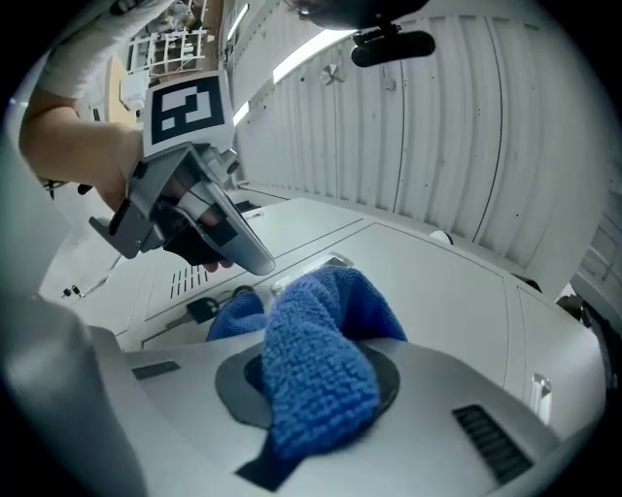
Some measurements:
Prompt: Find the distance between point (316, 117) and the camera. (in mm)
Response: 1379 mm.

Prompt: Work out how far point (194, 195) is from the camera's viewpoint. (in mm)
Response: 92 mm.

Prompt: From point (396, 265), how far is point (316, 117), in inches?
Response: 77.3 in.

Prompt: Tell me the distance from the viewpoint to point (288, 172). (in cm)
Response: 223.7 cm.

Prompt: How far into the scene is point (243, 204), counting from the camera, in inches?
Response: 136.1 in.

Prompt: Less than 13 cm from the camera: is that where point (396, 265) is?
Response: No.

